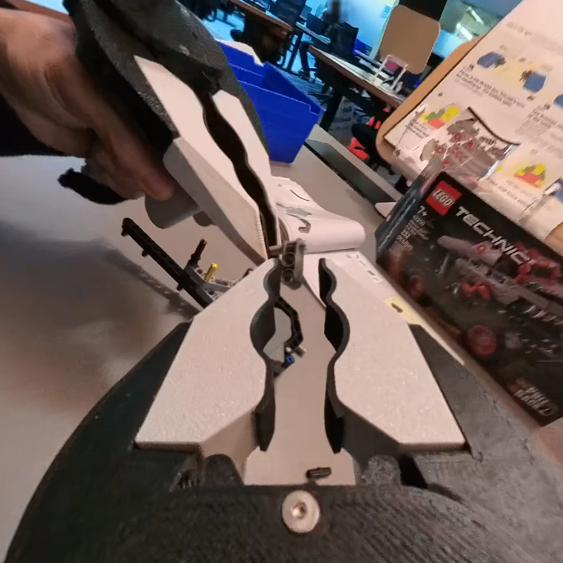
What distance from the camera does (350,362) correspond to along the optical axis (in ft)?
0.260

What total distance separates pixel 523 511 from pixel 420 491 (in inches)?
0.72

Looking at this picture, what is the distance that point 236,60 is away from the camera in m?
0.602

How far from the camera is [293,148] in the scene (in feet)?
1.830

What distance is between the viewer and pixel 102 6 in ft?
0.461

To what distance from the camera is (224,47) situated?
22.97 inches

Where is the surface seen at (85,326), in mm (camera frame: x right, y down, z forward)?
(-128, 30, 218)

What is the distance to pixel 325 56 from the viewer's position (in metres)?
2.060

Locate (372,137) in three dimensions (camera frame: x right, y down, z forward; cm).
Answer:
(65.4, -101.6, 224.3)

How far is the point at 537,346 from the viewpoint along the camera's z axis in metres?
0.308

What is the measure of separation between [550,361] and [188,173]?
0.370 meters

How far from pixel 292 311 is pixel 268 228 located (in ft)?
0.375

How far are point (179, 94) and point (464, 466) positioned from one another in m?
0.170

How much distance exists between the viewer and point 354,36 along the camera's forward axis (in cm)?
410.9

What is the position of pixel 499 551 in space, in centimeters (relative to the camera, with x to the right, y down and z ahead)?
(3.1, 3.8, 4.3)

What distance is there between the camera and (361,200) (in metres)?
0.594

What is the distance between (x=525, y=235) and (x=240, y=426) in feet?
1.163

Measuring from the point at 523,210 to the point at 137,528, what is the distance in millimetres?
502
